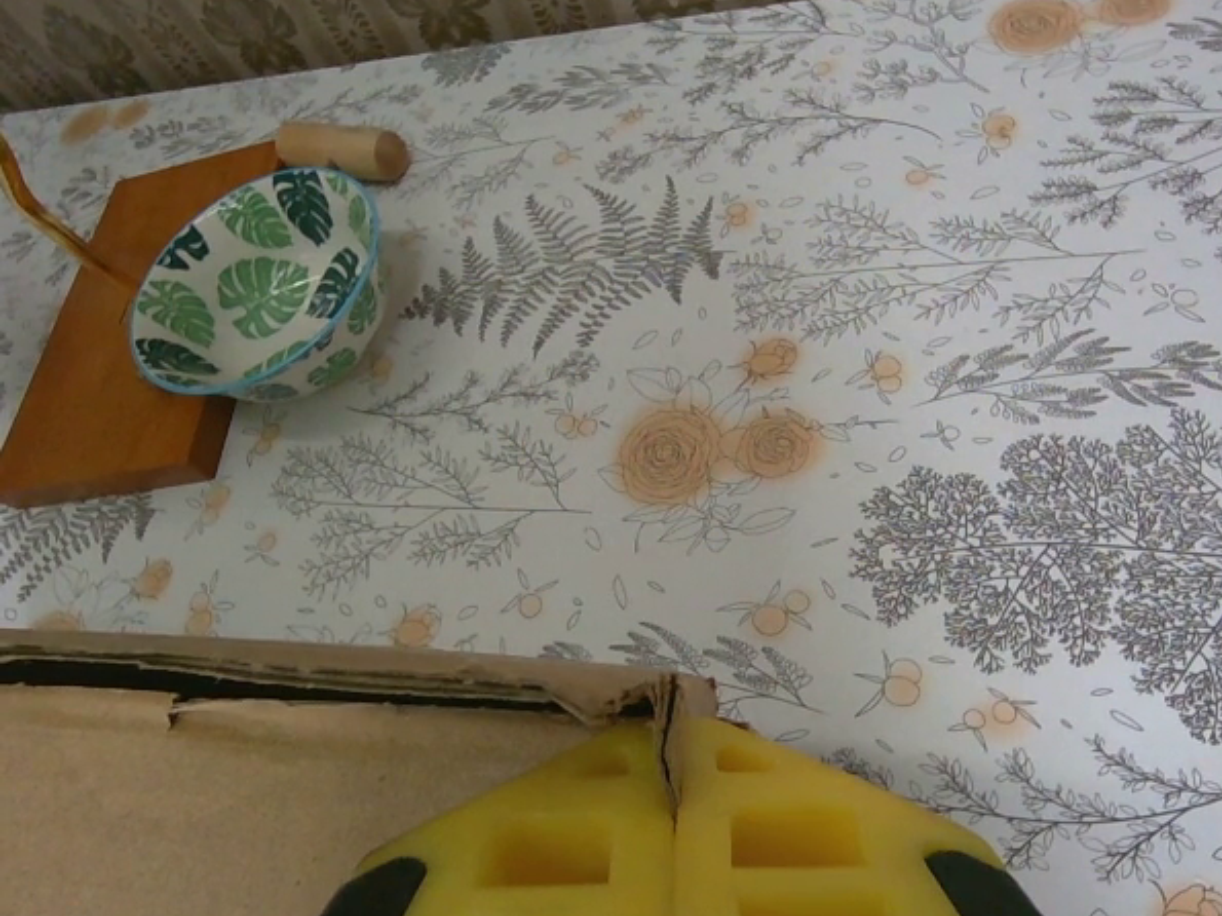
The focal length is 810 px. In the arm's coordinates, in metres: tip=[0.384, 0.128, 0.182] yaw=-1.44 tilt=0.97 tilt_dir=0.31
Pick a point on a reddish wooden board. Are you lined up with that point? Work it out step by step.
Reddish wooden board: at (97, 432)
Going straight down, the gripper lands at: (819, 849)
Gap right in the picture ~ -0.319 m
Gap up in the picture ~ 0.189 m
Picture right, in the arm's axes = (cos(yaw), sin(yaw)) = (cos(-1.44), sin(-1.44)) = (0.130, -0.991)
Picture up, in the arm's axes = (-sin(yaw), cos(yaw)) = (0.991, 0.130)
Move = gap right * picture right + gap up * picture up = -0.319 * (0.130, -0.991) + 0.189 * (0.991, 0.130) = (0.146, 0.341) m
Goal = tip + move = (0.384, 0.128) + (0.146, 0.341) = (0.530, 0.469) m
Length of the move = sqrt(0.146**2 + 0.341**2) = 0.371 m
Lined up (within 0.02 m)? 0.371 >= 0.02, so no
